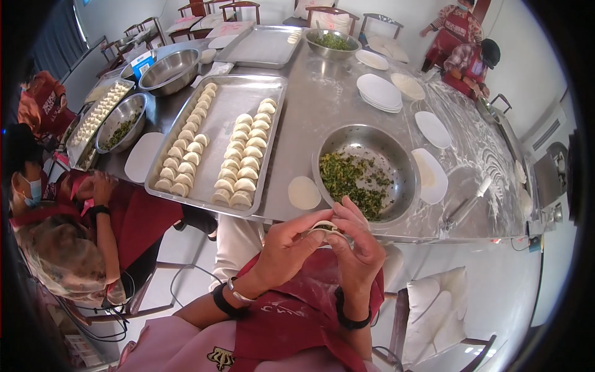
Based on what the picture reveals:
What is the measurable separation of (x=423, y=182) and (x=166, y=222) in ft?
2.987

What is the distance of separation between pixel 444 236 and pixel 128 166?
3.491 ft

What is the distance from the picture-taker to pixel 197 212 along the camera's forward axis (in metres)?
0.832

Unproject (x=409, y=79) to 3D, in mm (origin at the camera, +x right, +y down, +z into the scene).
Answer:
(563, -474, 698)

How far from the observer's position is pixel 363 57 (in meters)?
0.819

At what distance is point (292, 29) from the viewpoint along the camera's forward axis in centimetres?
94.3

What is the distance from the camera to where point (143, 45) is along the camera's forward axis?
0.808 meters

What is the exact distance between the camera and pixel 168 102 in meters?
0.684

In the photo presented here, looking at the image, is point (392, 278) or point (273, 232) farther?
point (392, 278)

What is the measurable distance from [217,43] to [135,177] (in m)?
0.783

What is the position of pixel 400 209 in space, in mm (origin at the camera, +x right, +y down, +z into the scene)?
(263, 75, 404)

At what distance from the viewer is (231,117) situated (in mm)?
573

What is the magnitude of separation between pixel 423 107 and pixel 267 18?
2195 mm

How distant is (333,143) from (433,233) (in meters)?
0.413

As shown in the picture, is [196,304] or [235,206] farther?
[235,206]

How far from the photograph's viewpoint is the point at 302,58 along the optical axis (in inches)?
31.87

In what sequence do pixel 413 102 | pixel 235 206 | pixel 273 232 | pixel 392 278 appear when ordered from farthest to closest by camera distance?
pixel 413 102
pixel 392 278
pixel 235 206
pixel 273 232

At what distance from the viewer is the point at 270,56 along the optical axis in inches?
29.96

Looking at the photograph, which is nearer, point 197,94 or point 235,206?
point 235,206

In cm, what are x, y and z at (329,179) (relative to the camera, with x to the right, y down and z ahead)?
(9.0, 0.2, 45.0)

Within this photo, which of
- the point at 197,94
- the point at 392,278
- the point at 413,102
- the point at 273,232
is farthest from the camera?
the point at 413,102

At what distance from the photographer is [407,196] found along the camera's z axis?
16.91 inches

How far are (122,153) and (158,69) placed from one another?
42.7 cm
